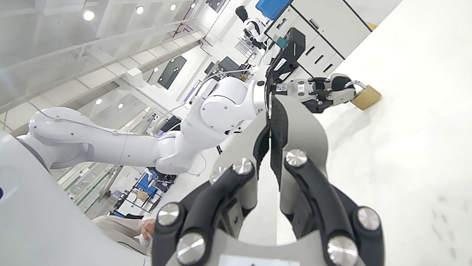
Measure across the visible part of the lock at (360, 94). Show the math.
Actual span ~ 4.1 cm
Opposite edges: (354, 104), (367, 85)
Span in the image = sqrt((367 - 354)**2 + (104 - 85)**2) = 23 px
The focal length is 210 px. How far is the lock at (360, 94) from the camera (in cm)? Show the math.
Depth = focal length * actual span / span in the image = 210 * 4.1 / 23 = 37.4 cm
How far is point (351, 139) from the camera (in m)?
0.374
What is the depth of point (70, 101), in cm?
357.7
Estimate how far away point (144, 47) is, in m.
5.635
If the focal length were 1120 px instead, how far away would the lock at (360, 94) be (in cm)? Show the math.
Depth = focal length * actual span / span in the image = 1120 * 4.1 / 23 = 199.7 cm
